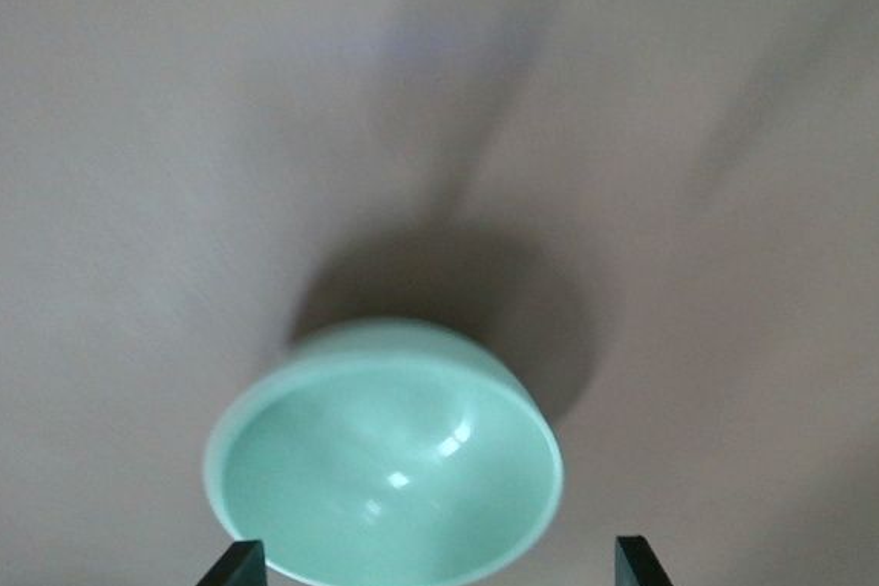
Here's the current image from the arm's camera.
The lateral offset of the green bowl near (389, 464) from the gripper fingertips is 3.2cm left.
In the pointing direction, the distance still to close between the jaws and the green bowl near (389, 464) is 11.1cm.
